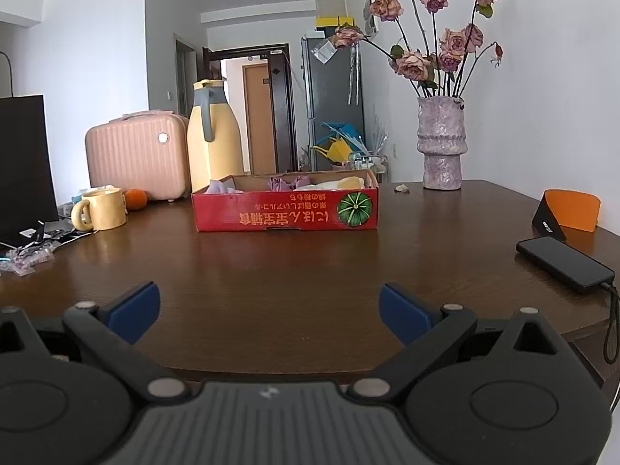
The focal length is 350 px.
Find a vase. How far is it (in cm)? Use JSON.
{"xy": [440, 114], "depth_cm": 77.4}
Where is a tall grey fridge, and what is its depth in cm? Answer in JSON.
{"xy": [325, 80], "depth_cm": 324.9}
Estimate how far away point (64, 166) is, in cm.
317.6
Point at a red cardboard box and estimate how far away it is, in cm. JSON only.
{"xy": [258, 208], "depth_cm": 60.0}
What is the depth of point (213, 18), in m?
4.45
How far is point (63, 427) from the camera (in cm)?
4.0
